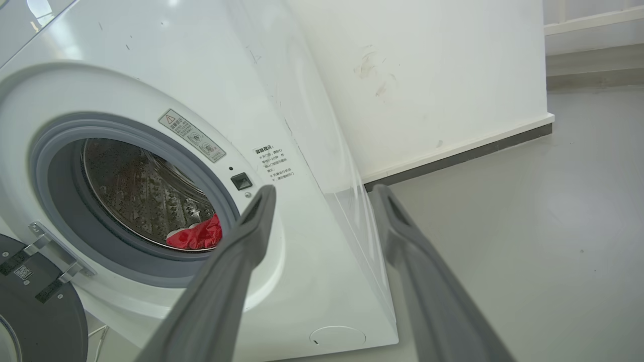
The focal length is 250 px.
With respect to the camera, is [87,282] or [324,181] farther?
[87,282]

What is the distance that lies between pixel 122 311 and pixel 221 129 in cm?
50.8

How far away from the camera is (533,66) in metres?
0.733

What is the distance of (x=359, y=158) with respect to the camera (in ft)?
3.137

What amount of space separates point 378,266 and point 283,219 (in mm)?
308

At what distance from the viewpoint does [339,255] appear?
375 mm

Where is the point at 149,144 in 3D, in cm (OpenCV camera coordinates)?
(-21.8, -4.3, 31.4)

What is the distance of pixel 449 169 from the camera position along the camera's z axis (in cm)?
92.6

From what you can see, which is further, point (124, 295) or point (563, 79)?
point (563, 79)

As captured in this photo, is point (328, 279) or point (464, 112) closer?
point (328, 279)

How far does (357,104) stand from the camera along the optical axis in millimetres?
850

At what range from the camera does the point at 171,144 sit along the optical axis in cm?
31.8

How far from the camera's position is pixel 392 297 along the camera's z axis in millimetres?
601

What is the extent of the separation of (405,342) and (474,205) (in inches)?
17.61

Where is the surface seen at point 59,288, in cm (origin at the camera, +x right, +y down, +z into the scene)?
(-47.0, 20.1, 42.4)

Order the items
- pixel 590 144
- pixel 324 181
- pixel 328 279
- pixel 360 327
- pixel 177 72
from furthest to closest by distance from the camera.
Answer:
pixel 590 144, pixel 360 327, pixel 328 279, pixel 324 181, pixel 177 72

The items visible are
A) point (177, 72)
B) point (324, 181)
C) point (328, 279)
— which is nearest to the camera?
point (177, 72)

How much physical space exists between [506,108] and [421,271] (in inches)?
38.19

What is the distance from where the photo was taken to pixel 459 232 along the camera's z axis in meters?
0.694

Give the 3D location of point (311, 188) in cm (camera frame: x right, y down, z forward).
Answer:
(-1.2, 1.3, 31.4)

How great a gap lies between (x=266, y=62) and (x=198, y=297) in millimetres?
270

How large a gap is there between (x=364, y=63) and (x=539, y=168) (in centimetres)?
63.2

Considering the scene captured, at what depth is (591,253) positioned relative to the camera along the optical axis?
19.78 inches
